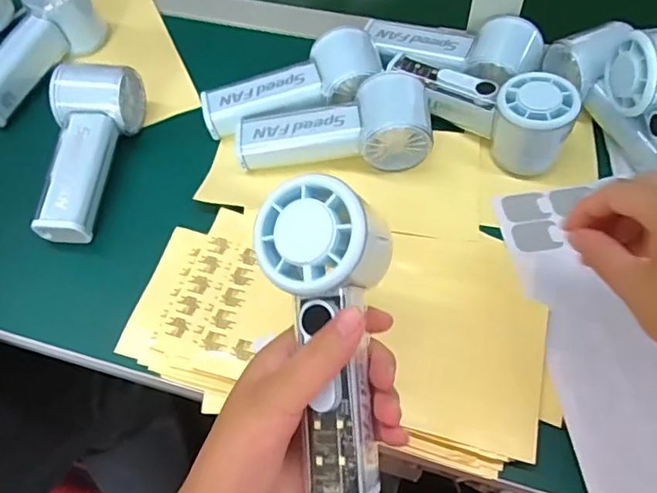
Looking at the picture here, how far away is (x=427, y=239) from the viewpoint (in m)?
0.404

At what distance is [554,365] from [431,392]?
8.5cm

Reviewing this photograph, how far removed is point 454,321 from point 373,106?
0.178 meters

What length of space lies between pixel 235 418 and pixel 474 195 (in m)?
0.268

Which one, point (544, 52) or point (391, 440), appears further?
point (544, 52)

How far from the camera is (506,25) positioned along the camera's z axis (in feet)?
1.500

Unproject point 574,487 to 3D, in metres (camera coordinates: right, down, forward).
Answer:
(0.142, 0.140, 0.316)

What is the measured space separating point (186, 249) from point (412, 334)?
0.176 m

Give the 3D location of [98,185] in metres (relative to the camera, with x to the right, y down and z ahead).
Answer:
(-0.181, -0.048, 0.431)

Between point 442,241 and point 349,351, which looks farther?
point 442,241

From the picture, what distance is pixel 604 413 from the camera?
33.4 centimetres

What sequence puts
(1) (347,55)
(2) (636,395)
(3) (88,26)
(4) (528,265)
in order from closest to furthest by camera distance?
(2) (636,395)
(4) (528,265)
(1) (347,55)
(3) (88,26)

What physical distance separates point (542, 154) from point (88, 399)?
1.721 ft

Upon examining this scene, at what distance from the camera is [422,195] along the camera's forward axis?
0.428 m

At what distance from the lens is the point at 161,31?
54.6 centimetres

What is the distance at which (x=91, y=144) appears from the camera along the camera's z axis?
1.408ft

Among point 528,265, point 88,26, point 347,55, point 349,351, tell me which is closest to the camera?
point 349,351

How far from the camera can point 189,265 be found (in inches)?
15.65

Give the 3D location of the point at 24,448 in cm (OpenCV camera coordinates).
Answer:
(-30.8, 20.5, 55.3)

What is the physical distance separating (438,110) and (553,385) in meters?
0.233

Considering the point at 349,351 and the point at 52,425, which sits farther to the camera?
the point at 52,425

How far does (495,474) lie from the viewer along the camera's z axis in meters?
0.323

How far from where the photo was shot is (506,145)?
424 millimetres
